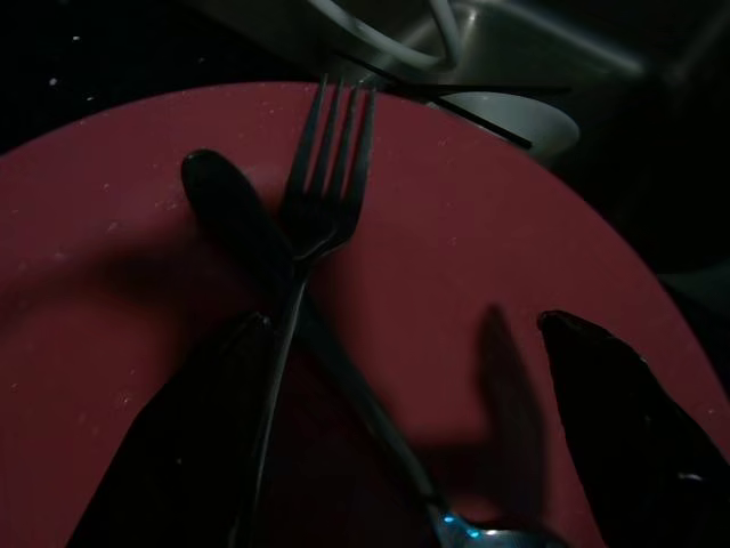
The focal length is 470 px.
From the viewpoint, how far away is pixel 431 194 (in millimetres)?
141

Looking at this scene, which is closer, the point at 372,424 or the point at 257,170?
the point at 372,424

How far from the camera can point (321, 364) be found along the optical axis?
11.3 centimetres

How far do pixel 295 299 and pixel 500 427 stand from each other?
0.059m

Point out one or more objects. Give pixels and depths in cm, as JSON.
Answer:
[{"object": "dark spoon", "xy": [229, 206], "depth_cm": 13.4}, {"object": "fork", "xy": [325, 184], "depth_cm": 14.2}]

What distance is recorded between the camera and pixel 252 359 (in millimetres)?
92

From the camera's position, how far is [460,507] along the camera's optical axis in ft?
0.327

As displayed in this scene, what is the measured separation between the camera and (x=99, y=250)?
126 mm

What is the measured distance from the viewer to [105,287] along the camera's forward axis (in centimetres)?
12.2

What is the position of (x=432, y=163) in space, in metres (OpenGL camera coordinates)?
(0.020, 0.032, -0.143)

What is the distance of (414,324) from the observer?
0.406ft

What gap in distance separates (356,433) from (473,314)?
0.147 ft

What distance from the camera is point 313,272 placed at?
0.130m

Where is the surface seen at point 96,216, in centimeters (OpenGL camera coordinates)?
(-7.5, 1.5, -12.8)

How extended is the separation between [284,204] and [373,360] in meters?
0.054

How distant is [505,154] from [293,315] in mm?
80
